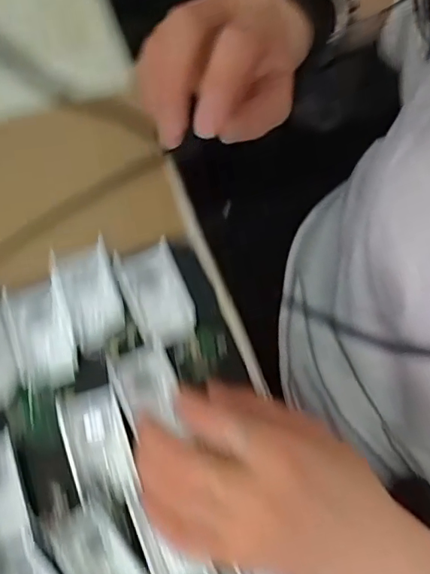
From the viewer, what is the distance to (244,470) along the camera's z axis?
0.752 ft

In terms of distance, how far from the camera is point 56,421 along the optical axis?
30.4 cm

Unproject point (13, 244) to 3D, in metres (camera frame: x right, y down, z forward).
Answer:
(-0.141, -0.030, 0.351)

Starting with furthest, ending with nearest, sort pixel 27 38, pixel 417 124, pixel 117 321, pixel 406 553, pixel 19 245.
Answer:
pixel 27 38 > pixel 19 245 > pixel 117 321 > pixel 417 124 > pixel 406 553

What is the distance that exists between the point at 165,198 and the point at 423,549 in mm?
258

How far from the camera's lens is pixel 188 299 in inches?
12.57

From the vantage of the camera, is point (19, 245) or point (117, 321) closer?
point (117, 321)

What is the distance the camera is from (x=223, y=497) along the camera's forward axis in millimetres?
227

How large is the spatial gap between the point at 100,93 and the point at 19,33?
7.4 cm

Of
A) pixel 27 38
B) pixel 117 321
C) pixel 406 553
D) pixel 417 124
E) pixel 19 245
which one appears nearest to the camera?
pixel 406 553

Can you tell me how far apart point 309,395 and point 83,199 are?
22.6cm

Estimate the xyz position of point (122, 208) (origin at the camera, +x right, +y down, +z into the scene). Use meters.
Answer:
(-0.068, -0.057, 0.371)

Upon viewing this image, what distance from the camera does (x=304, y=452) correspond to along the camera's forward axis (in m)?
0.24

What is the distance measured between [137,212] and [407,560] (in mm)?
260

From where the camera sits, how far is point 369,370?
31.2cm

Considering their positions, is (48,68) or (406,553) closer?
(406,553)

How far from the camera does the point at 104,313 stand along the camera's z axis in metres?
0.31

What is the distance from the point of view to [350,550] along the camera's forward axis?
24.7 cm

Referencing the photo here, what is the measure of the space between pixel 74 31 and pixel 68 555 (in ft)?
1.21

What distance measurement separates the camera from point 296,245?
18.60 inches

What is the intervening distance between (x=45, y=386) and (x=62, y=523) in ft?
0.26

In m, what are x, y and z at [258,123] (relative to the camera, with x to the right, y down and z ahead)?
(0.019, -0.078, 0.254)

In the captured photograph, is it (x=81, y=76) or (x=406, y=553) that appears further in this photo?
(x=81, y=76)
